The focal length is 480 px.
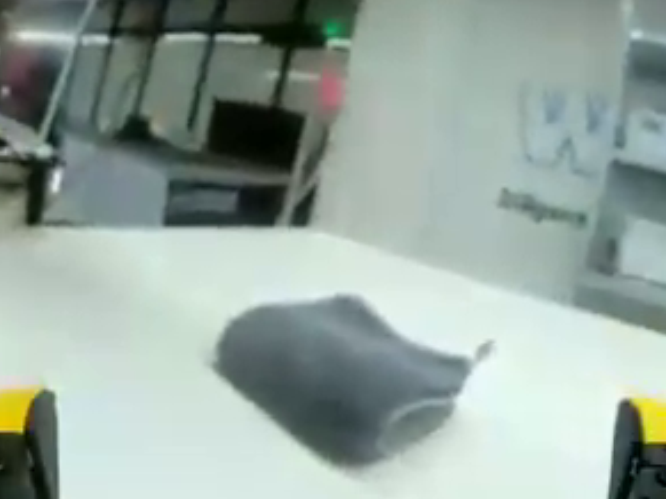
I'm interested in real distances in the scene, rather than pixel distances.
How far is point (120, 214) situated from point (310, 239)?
163.4cm

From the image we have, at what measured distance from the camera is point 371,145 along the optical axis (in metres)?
2.847

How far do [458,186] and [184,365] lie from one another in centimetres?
258.5

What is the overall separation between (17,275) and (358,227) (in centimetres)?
250.3

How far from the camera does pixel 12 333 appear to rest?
0.366 m

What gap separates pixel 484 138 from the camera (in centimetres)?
271.9

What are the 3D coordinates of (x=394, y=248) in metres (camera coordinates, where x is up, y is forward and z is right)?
(0.003, 2.847, 0.364)

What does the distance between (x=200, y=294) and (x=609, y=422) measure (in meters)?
0.529

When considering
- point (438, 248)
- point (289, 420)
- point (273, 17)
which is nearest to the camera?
point (289, 420)

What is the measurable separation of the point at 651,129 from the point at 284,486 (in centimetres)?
225.9

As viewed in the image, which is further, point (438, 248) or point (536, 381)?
point (438, 248)

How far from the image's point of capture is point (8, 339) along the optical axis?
1.157ft

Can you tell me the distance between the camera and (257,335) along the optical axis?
0.428 m

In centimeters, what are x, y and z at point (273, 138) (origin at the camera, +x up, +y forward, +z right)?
(77.3, 332.1, -41.6)

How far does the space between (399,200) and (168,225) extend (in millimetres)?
1312

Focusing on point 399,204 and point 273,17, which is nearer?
point 399,204

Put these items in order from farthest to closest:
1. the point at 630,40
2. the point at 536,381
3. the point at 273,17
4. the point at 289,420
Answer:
the point at 273,17 → the point at 630,40 → the point at 536,381 → the point at 289,420

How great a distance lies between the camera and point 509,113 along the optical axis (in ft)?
8.662

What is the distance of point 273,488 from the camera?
29.4 centimetres

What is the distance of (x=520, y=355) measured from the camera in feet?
2.148

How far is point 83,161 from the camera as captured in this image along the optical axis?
8.288 ft

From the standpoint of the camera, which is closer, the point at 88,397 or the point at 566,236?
the point at 88,397

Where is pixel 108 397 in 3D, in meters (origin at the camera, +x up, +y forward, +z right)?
(-0.120, 0.338, -0.171)
